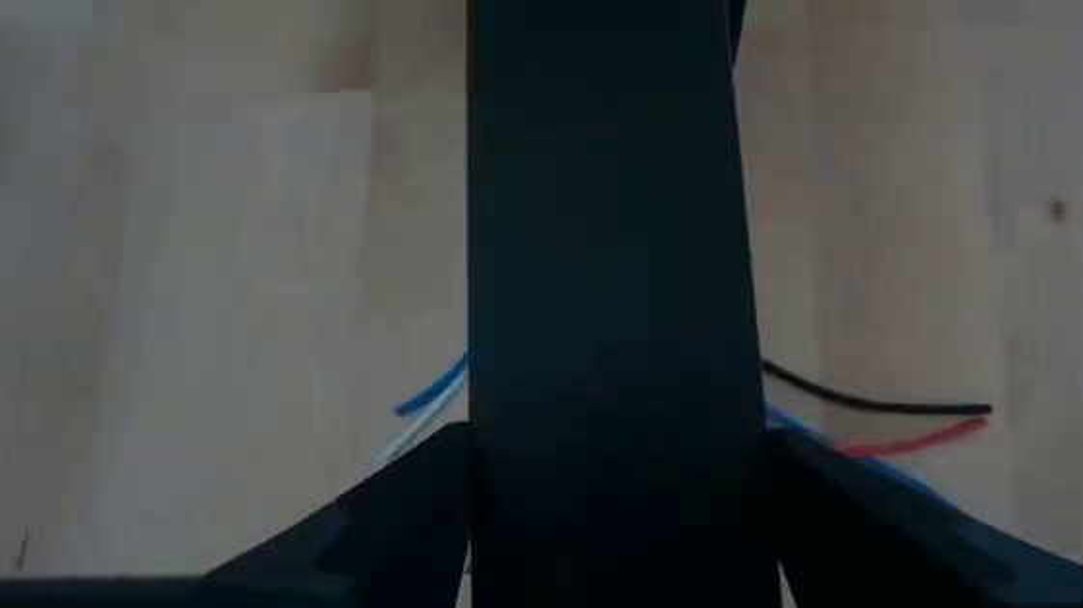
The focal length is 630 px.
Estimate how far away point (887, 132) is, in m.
0.182
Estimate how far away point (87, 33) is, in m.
0.239
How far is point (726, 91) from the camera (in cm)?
10.9
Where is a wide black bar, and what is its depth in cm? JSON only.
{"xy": [626, 589], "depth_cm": 9.1}
